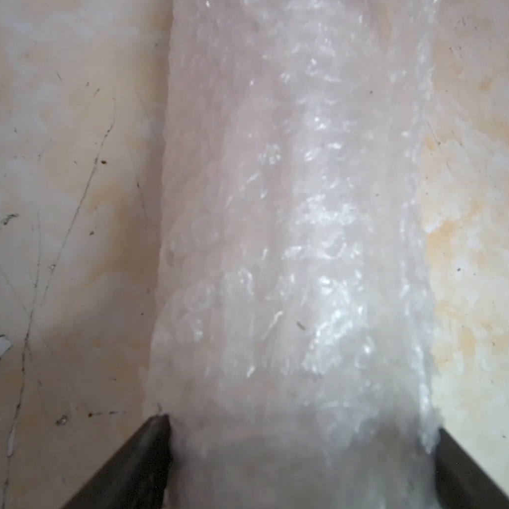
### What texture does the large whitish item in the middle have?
Bumpy, shiny and bubbly

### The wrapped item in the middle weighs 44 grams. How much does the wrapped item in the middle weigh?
The wrapped item weighs 44 grams.

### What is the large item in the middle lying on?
The bubble-wrapped item is lying on a beige, marked surface.

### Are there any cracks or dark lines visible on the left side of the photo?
Yes, there are.

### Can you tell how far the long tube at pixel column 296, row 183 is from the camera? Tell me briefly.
Estimated at 87mm.

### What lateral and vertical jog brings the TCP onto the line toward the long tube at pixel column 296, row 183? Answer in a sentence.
The move is 3mm right and 62mm up.

